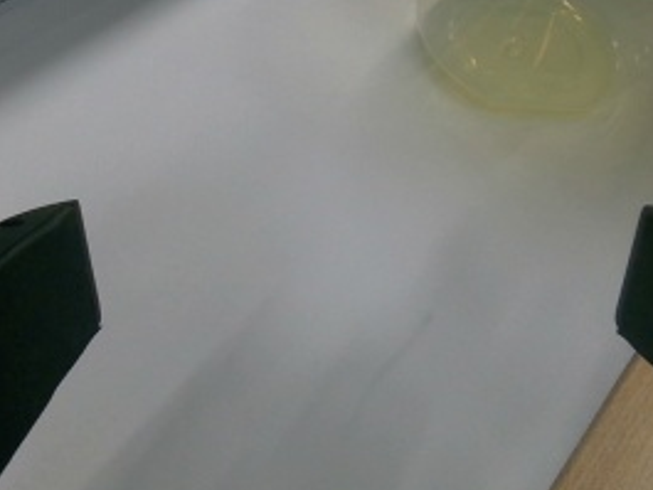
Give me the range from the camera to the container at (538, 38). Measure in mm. ~198 millimetres
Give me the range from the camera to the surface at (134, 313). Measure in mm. ~137 millimetres
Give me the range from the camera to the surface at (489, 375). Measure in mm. ~133 millimetres
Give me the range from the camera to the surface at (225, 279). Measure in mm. ~143 millimetres
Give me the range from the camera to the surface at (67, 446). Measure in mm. ~120 millimetres
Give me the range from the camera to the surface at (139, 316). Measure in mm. ~136 millimetres
